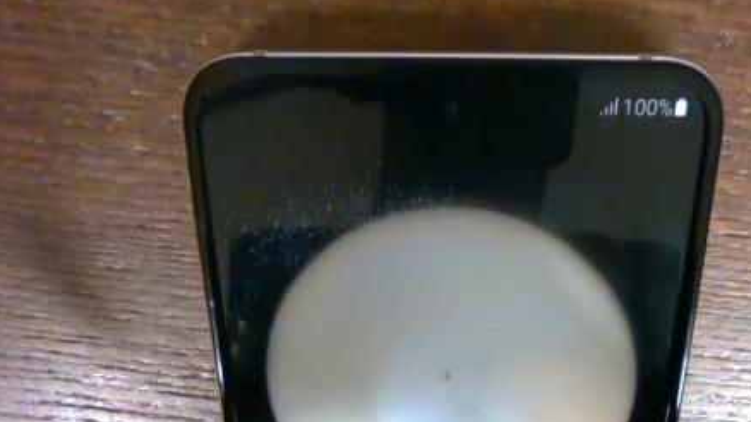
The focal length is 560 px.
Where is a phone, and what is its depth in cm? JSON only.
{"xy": [564, 143], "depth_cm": 7.0}
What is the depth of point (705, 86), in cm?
6.9
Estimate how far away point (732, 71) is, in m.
0.079
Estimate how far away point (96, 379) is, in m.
0.093
